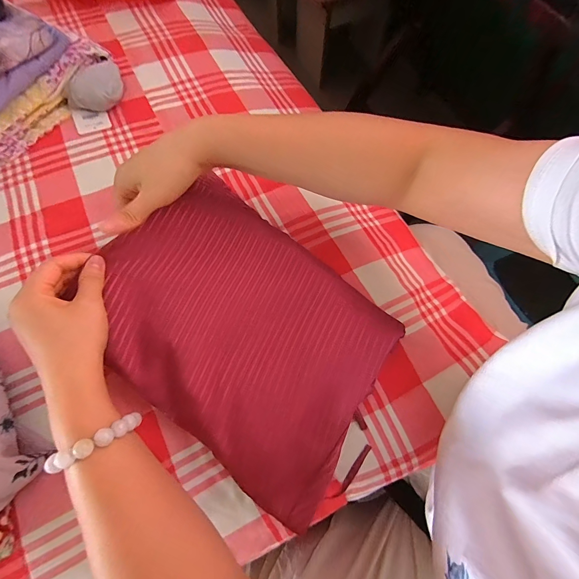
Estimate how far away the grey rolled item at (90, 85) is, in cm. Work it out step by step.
Endpoints: (65, 87), (123, 87)
Physical span ~ 9.1 cm
Apparent span = 123 - 65 = 58 px
Focal length ~ 300 px
Distance from the camera = focal length * physical span / apparent span = 300 * 9.1 / 58 = 47.1 cm
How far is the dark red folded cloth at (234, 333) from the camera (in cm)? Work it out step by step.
Endpoints: (100, 248), (342, 439)
Physical span ~ 31.9 cm
Apparent span = sqrt((342 - 100)**2 + (439 - 248)**2) = 308 px
Distance from the camera = focal length * physical span / apparent span = 300 * 31.9 / 308 = 31.1 cm
